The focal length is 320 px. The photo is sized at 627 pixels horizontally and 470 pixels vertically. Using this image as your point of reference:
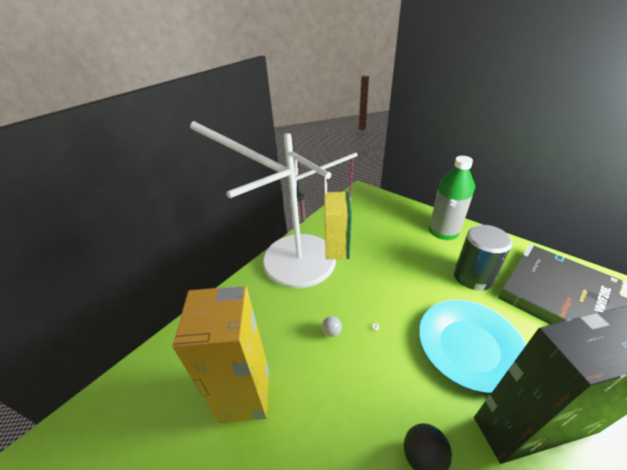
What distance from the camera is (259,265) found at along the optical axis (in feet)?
2.265

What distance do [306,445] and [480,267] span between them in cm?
40.9

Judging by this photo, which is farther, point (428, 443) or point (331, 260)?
point (331, 260)

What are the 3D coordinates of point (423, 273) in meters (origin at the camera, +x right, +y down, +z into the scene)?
(0.226, 0.080, 0.654)

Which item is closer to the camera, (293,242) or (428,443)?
(428,443)

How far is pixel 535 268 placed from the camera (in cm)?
61.6

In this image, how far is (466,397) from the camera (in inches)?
18.40

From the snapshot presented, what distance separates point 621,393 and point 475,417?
0.183m

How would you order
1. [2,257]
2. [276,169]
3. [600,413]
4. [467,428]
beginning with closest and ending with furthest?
[600,413]
[467,428]
[276,169]
[2,257]

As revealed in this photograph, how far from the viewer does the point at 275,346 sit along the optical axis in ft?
1.780

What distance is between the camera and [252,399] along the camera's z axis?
0.413 metres

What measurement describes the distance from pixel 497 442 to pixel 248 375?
32.4 centimetres

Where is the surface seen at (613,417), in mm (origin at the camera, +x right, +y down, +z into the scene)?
(351, 213, 373)

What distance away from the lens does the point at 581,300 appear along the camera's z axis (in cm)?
55.5

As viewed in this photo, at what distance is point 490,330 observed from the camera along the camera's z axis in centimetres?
54.3

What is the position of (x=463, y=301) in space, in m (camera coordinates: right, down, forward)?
(0.271, 0.120, 0.577)

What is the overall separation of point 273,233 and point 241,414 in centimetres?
89.3

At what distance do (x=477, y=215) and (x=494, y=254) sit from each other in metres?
0.453

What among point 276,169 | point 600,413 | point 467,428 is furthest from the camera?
point 276,169

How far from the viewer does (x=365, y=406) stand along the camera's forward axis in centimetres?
46.4

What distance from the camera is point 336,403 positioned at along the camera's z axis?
0.469m

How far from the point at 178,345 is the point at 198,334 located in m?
0.021

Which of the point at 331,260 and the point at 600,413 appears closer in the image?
the point at 600,413
